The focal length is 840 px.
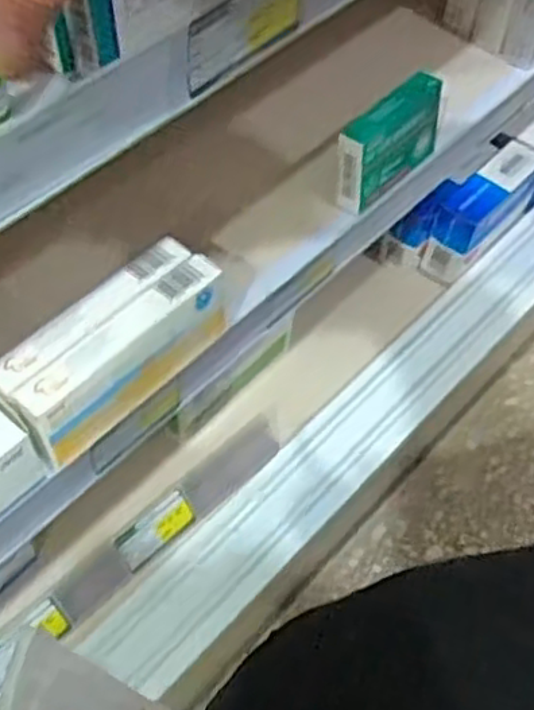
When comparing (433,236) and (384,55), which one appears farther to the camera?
(433,236)

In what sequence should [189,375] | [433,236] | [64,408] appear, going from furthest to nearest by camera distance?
[433,236] → [189,375] → [64,408]

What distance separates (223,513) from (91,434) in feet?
0.789

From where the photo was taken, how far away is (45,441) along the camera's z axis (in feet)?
1.435

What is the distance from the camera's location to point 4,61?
26.3 centimetres

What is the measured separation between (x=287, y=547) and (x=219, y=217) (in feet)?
0.897

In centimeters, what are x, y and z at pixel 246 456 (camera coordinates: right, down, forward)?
(-1.8, 9.0, 73.5)

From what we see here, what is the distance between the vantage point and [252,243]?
58.2cm

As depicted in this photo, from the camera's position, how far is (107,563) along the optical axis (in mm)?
660

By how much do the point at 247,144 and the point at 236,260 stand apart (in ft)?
0.332

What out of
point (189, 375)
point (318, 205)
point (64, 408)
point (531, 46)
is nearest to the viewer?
point (64, 408)

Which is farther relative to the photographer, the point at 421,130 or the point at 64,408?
the point at 421,130

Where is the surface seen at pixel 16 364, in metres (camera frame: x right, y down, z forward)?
(-0.131, 0.005, 0.437)

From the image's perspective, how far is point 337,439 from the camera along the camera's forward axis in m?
0.725

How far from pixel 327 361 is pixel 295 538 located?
176mm

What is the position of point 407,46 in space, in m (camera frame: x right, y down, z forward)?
(0.120, -0.263, 0.724)

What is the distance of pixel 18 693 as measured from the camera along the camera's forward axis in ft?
0.869

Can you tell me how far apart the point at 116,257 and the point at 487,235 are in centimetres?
41.5

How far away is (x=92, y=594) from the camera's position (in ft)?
2.136

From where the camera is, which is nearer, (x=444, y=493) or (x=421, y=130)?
(x=421, y=130)

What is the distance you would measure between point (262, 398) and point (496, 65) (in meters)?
0.347

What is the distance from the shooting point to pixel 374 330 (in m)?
0.823

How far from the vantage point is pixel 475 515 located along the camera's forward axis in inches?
32.57
